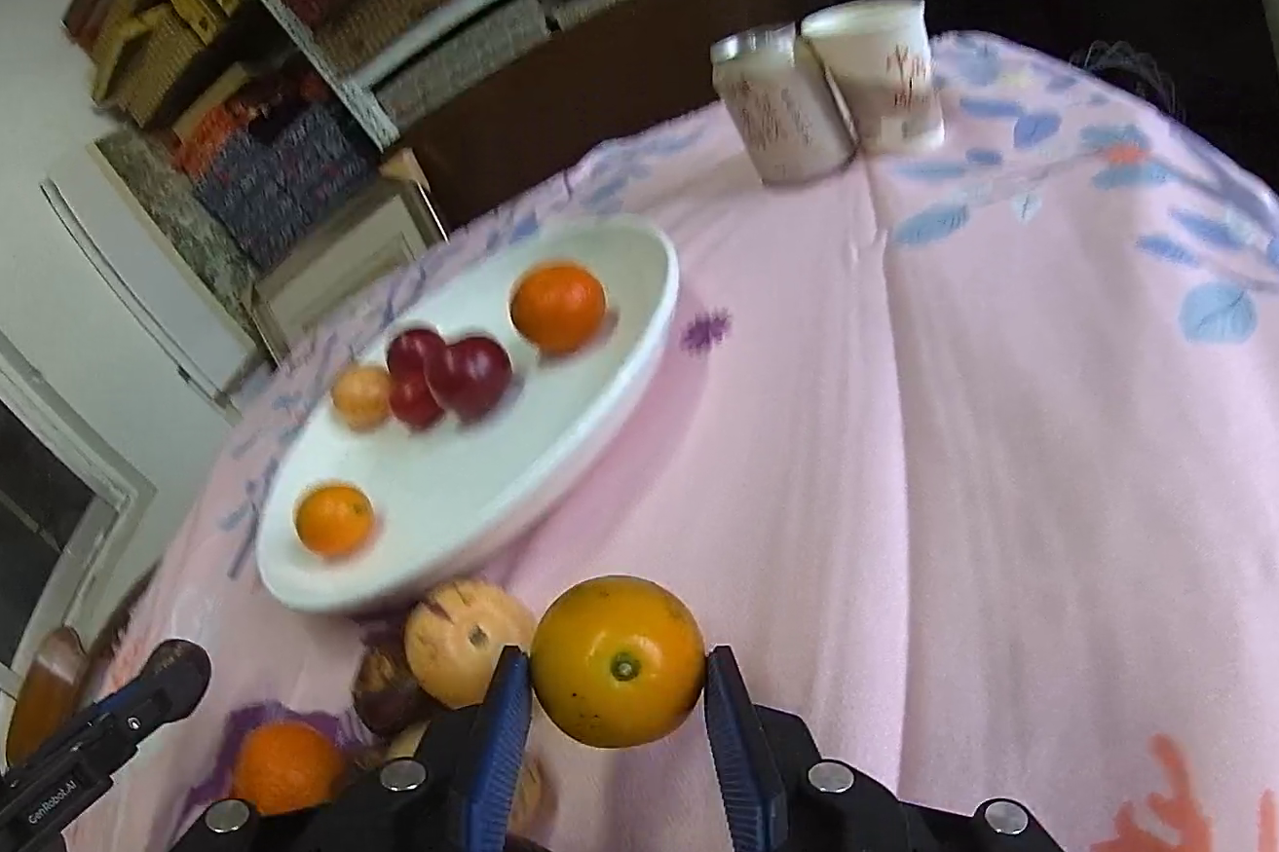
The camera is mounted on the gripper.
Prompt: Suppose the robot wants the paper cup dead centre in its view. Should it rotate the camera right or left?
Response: right

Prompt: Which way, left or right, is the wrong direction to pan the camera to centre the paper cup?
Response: left

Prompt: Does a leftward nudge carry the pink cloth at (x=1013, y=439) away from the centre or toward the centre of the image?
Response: toward the centre

